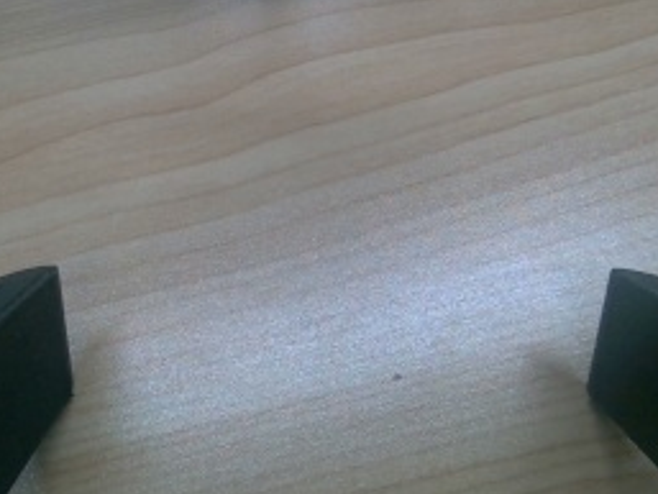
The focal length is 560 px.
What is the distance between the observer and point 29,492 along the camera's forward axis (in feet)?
0.276

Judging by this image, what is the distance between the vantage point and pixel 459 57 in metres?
0.136

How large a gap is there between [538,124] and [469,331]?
0.176 ft

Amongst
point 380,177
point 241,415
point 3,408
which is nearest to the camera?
point 3,408

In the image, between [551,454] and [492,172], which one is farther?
[492,172]

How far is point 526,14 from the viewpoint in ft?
0.478

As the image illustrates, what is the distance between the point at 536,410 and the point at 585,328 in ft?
0.062

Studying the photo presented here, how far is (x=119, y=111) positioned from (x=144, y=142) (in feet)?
0.037

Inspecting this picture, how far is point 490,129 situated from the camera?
0.127 meters

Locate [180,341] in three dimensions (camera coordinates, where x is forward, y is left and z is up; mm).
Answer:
(98, 27, -17)

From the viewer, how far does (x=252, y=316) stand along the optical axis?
0.332 feet

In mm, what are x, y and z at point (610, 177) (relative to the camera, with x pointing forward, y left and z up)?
(123, -59, 15)

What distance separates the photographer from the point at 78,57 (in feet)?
0.420

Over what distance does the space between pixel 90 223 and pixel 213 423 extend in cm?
4.7

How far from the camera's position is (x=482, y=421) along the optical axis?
0.096m

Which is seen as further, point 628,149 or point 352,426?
point 628,149

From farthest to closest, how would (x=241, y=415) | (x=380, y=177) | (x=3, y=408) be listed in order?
1. (x=380, y=177)
2. (x=241, y=415)
3. (x=3, y=408)

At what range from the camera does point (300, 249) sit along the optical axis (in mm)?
109

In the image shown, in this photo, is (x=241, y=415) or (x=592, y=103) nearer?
(x=241, y=415)

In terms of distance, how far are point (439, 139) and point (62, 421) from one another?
94 millimetres

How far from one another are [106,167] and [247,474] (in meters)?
0.069

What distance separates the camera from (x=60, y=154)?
0.115 meters

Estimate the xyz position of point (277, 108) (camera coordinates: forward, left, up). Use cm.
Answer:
(12.5, 1.2, 3.1)
